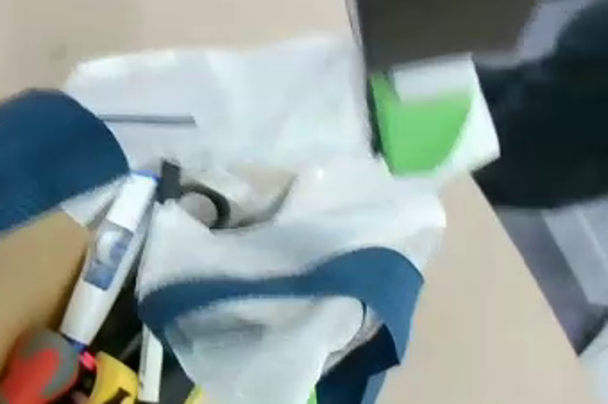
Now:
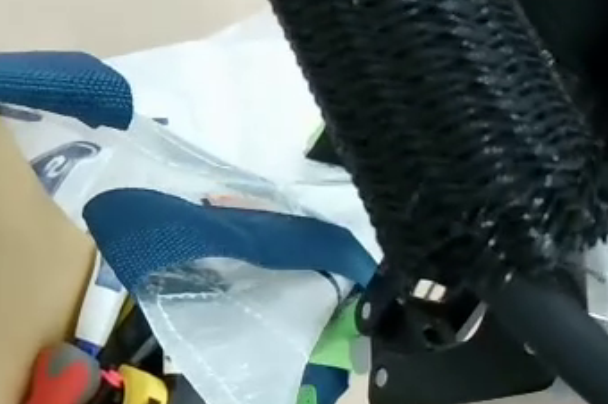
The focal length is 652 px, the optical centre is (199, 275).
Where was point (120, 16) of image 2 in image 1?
out of view
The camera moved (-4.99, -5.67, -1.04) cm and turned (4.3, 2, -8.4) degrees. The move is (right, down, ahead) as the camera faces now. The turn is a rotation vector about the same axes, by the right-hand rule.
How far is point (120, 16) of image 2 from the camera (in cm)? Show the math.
In image 1: out of view, so can't triangulate
Depth by eye ≈ 38.8 cm
